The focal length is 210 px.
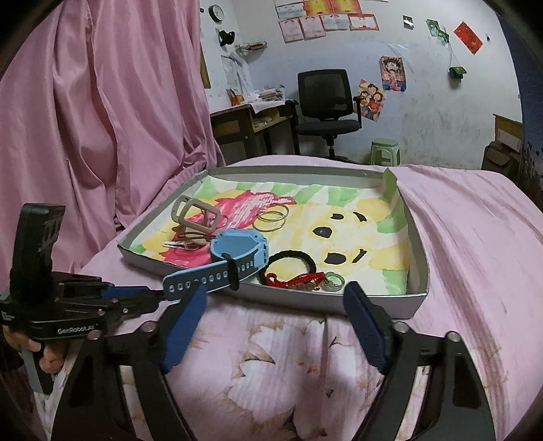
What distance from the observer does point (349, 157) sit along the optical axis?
75.40 inches

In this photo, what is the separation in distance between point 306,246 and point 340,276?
57 millimetres

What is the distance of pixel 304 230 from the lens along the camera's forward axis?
25.2cm

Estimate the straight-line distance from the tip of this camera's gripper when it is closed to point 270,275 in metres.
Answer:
0.064

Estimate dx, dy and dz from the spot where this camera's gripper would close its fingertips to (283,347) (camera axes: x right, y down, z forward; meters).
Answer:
(0.007, 0.053, 0.011)

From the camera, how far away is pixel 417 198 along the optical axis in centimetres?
28.0

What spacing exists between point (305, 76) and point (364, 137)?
0.818 metres

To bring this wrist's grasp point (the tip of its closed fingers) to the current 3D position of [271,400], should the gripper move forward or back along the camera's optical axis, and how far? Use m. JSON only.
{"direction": "back", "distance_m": 0.025}

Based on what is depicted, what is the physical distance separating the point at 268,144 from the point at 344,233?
2037 millimetres

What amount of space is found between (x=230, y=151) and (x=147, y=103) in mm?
690

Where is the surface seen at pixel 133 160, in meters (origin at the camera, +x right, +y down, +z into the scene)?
(-0.527, -0.258, 0.627)

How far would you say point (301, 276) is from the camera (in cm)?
17.1

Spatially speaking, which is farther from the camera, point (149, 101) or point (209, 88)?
point (209, 88)

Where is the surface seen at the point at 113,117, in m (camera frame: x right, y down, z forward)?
(-0.462, -0.323, 0.404)

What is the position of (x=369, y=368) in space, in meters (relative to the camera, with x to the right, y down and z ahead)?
(0.066, 0.096, 0.108)

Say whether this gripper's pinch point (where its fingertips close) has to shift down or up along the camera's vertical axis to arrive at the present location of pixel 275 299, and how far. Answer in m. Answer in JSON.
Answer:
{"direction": "down", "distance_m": 0.023}

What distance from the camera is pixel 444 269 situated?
6.47 inches

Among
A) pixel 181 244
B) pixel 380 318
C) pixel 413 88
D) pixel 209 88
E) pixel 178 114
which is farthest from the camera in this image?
pixel 413 88

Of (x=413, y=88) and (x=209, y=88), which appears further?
(x=413, y=88)

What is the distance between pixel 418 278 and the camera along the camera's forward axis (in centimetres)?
14.9

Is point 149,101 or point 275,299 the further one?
point 149,101

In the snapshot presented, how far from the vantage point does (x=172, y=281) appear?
0.391ft

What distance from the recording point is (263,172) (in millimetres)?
378

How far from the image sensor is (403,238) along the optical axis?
0.674 ft

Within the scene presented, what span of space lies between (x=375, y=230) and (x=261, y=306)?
16.4 centimetres

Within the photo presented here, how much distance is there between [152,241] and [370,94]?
210.1cm

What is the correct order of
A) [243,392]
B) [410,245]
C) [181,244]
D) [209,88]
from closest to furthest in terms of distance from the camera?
[243,392] < [410,245] < [181,244] < [209,88]
